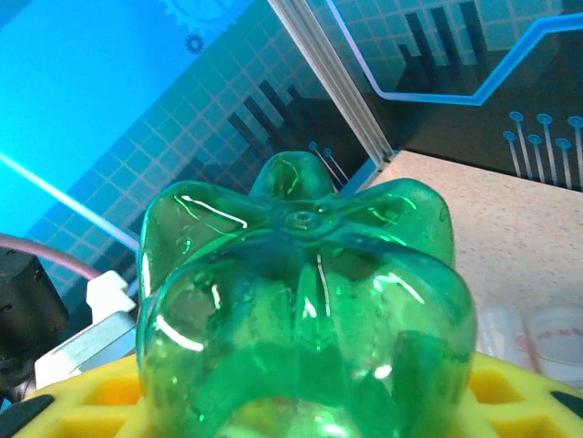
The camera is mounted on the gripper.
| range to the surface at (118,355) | 17 cm |
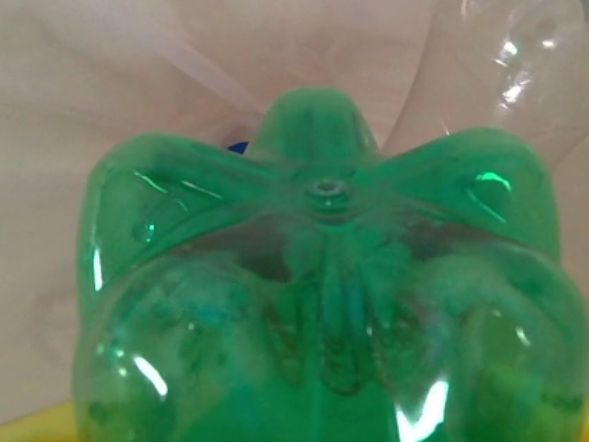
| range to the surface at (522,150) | 16 cm |
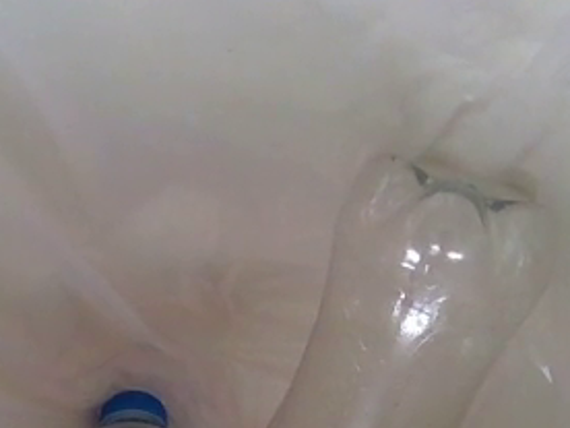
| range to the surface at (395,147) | 23 cm |
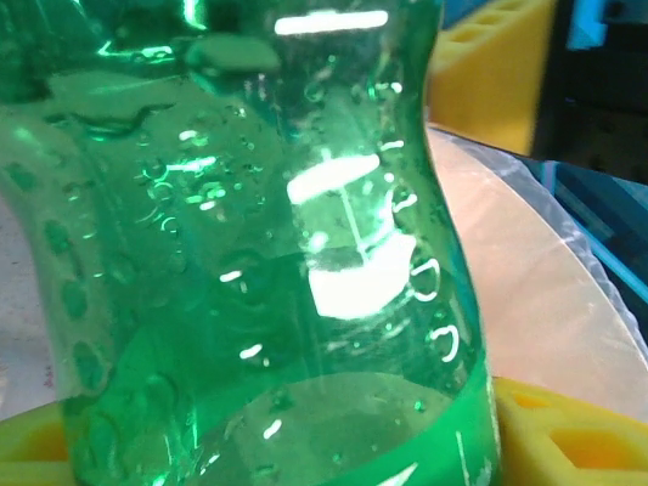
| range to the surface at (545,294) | 35 cm |
